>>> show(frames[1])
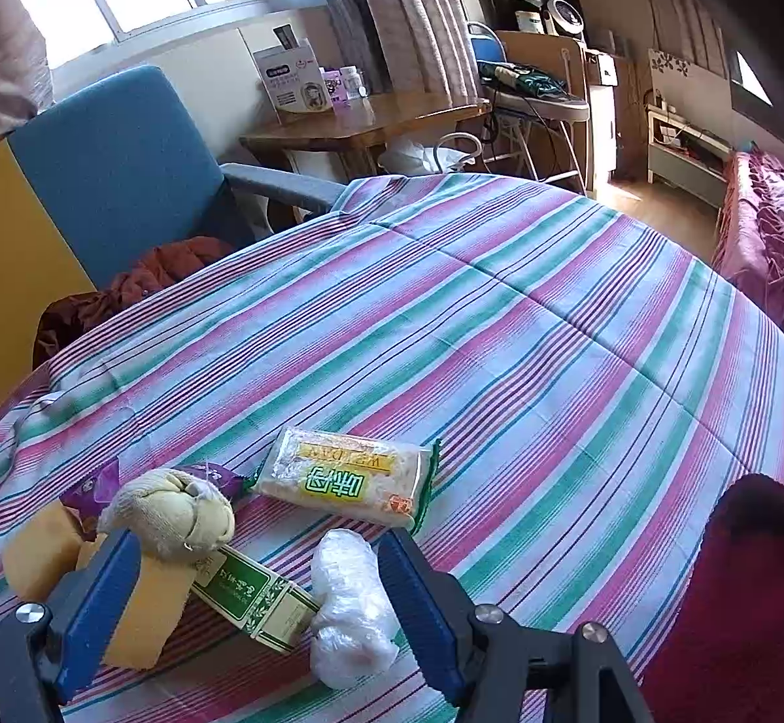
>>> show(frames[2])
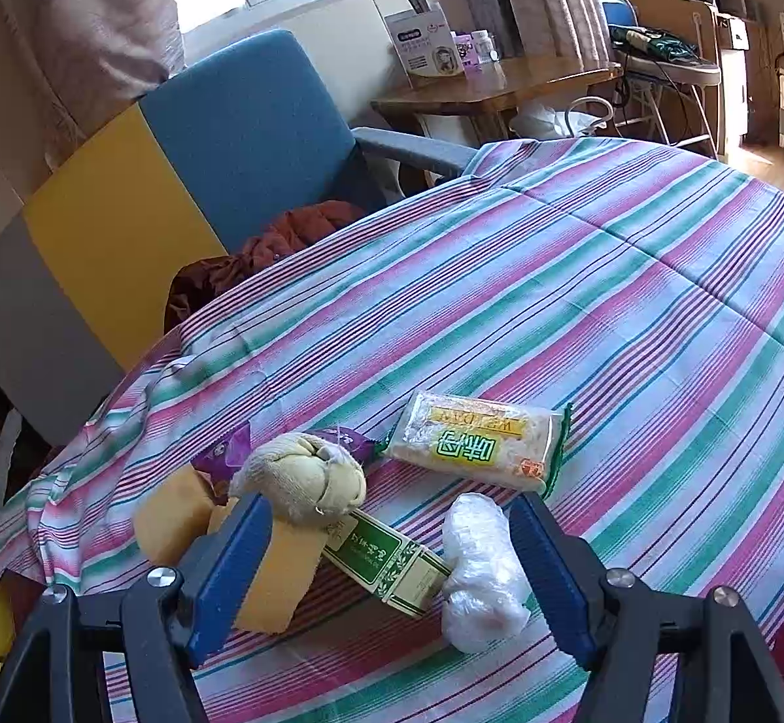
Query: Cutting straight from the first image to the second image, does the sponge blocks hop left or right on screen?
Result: Right.
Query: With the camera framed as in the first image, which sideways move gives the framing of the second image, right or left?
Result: Left.
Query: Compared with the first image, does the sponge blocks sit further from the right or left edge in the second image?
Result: Left.
